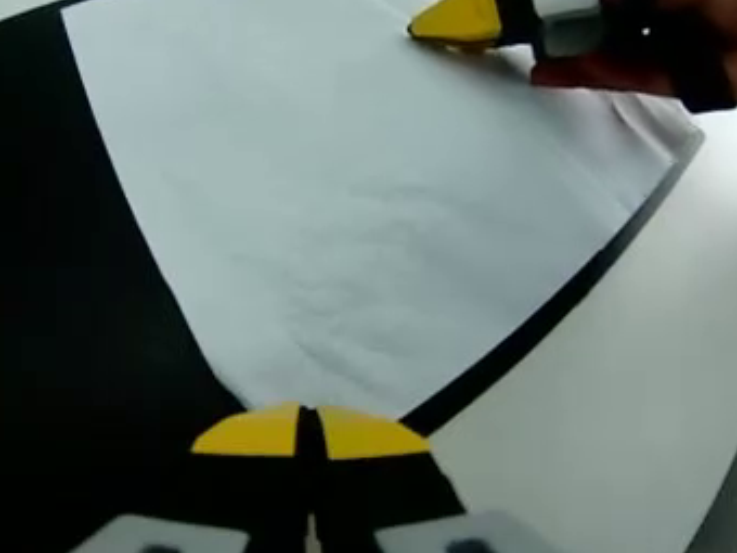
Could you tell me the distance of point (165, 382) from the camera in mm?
123

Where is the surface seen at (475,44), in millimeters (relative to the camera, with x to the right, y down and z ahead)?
(60, -117, 212)

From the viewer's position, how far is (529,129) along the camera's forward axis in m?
0.212

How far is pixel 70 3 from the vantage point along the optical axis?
0.209m

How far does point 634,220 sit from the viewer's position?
20.7 cm

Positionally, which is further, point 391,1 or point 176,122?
point 391,1

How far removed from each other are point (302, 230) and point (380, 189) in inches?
1.43

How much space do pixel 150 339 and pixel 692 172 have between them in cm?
32.9

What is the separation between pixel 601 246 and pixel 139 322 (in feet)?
0.601

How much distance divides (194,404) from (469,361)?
0.087 m

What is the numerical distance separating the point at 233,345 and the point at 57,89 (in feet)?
0.517

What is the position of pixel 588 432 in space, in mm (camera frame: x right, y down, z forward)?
(80, 59, 146)

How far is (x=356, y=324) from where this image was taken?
146 mm

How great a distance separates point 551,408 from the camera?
0.486 feet

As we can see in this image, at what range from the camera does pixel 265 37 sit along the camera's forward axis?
0.700 feet

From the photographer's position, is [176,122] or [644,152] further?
[644,152]

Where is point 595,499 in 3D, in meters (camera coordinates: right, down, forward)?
(0.081, 0.081, 0.134)

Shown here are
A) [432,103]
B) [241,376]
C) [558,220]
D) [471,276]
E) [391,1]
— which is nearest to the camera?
[241,376]

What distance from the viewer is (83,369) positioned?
0.118 metres

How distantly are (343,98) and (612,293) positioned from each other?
0.494 feet

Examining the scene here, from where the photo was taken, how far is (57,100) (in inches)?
6.52

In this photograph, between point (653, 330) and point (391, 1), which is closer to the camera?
point (653, 330)

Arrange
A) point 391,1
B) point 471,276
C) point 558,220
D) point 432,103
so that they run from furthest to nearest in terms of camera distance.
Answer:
point 391,1 → point 432,103 → point 558,220 → point 471,276
